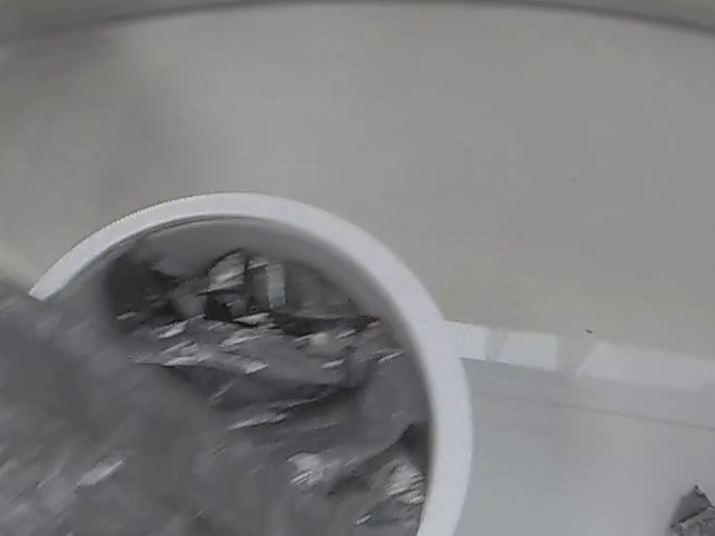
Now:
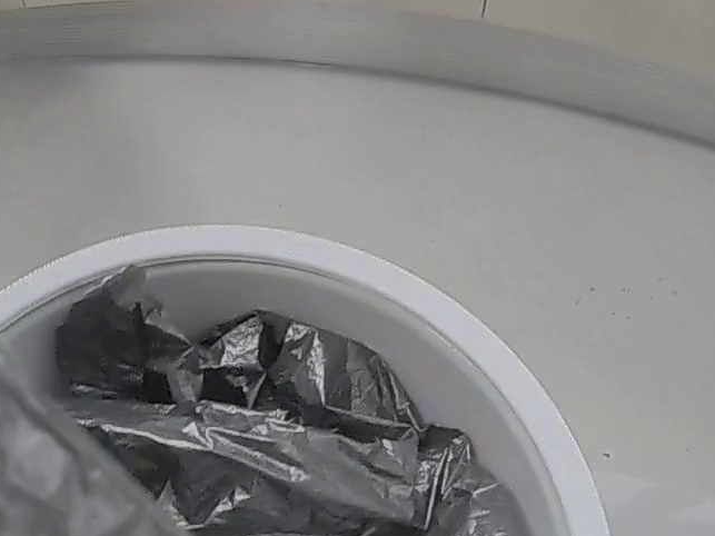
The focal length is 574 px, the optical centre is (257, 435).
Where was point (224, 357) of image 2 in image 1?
[215, 283]
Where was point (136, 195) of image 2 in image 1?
[166, 143]
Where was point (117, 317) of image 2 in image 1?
[137, 268]
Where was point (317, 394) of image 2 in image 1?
[280, 302]
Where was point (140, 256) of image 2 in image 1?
[146, 225]
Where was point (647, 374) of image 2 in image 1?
[629, 255]
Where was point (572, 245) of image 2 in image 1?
[557, 141]
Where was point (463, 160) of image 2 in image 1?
[452, 72]
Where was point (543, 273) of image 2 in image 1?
[528, 170]
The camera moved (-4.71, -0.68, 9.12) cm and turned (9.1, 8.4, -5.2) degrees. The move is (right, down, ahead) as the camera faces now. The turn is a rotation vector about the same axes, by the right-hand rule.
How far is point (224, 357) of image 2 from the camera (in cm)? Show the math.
Match in image 1: (215, 283)
Lens distortion: small
With the camera's turn undone = (215, 283) rotated by (-9.1, -8.4, 5.2) degrees = (141, 368)
Parallax in x = 141 - 224 = -83 px
Pixels from centre = 141 - 257 = -116 px
Depth = (focal length * move right - pixels from centre * move ahead) / parallax = (574 * (-4.71) - (-116) * 9.12) / (-83) = (-2703.54 - (-1057.92)) / (-83) = -1645.62 / (-83) = 19.8 cm
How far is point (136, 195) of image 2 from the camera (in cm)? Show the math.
Match in image 1: (166, 143)
Lens distortion: too large to triangulate
Depth by eye ≈ 51.8 cm
